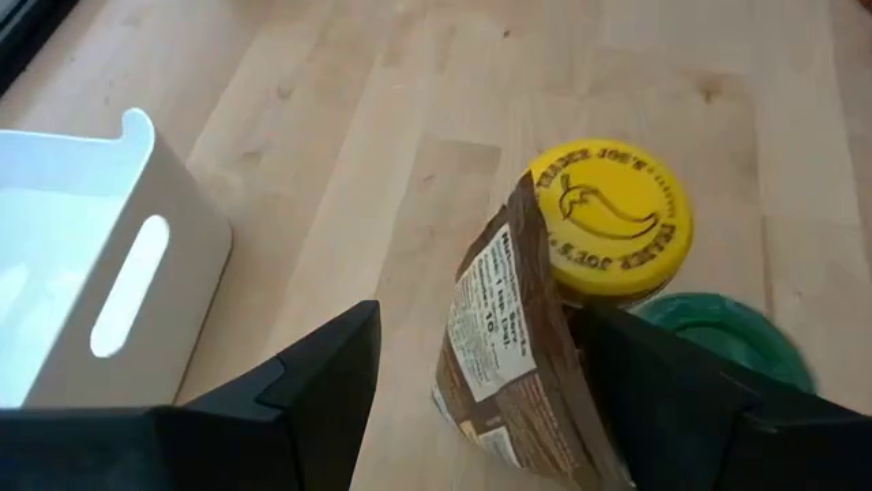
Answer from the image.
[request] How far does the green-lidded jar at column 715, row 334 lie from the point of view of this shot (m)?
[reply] 0.103 metres
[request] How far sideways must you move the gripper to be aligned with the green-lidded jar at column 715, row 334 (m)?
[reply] Right by 0.055 metres
